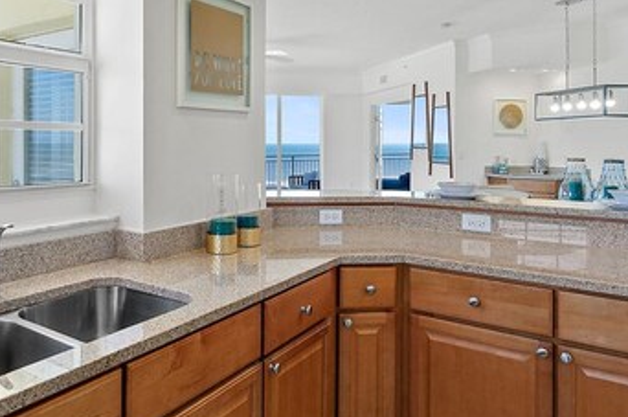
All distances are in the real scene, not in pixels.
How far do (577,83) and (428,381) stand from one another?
577 centimetres

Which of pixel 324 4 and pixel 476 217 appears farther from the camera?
pixel 324 4

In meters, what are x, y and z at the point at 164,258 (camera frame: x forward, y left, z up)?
(2.01, 0.59, -0.19)

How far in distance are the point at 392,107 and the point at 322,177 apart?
177 cm

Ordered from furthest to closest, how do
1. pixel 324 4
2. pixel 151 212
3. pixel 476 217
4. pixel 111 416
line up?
pixel 324 4 > pixel 476 217 > pixel 151 212 > pixel 111 416

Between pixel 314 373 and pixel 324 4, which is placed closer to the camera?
pixel 314 373

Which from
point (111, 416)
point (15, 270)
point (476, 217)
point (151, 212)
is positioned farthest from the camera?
point (476, 217)

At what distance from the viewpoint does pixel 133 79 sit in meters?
1.89

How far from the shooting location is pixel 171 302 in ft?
5.28

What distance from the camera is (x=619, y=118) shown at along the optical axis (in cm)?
627

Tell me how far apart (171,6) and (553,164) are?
20.4 feet

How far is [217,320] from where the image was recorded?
1493 mm

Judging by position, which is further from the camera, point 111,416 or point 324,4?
point 324,4

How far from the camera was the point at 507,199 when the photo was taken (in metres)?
2.91

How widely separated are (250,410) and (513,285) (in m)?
1.03

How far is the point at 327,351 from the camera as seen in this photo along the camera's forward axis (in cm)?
214

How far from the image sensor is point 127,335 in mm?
1257

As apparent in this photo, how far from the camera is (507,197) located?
9.88ft

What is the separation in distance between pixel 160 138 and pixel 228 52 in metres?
0.57

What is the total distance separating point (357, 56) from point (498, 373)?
610 centimetres

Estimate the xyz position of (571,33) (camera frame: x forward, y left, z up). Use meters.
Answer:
(6.17, -2.73, 1.93)

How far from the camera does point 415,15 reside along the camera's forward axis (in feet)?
17.1

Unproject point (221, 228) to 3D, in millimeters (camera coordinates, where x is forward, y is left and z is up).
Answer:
(2135, 387, -79)
